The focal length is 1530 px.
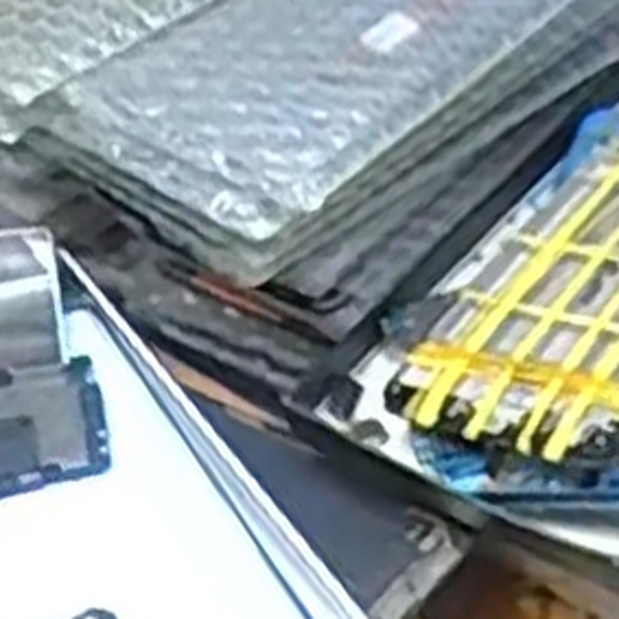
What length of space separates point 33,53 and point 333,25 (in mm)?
80

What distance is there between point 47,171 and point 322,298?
4.07 inches

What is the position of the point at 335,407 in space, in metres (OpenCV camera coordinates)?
(0.007, 0.026, 0.406)

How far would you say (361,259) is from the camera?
42.0 centimetres

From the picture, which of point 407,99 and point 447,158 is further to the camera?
point 447,158

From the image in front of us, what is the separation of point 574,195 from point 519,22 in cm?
5.2

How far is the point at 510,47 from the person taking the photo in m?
0.408

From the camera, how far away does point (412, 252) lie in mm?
434

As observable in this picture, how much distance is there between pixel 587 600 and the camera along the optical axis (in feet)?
1.323

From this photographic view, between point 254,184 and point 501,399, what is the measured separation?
0.080 metres

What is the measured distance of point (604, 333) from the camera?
14.65 inches

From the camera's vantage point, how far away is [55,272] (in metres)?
0.451

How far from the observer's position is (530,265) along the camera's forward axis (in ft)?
1.339

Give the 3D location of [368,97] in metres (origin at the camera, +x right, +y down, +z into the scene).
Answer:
(0.015, -0.053, 0.390)

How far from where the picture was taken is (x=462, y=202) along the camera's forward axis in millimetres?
445

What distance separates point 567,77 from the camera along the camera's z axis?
45.0 centimetres

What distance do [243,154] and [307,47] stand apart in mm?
45

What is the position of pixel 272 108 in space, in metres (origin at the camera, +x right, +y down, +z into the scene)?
(-0.009, -0.051, 0.391)

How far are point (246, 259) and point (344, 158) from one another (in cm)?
3.7

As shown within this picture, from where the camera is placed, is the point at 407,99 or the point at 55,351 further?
the point at 55,351
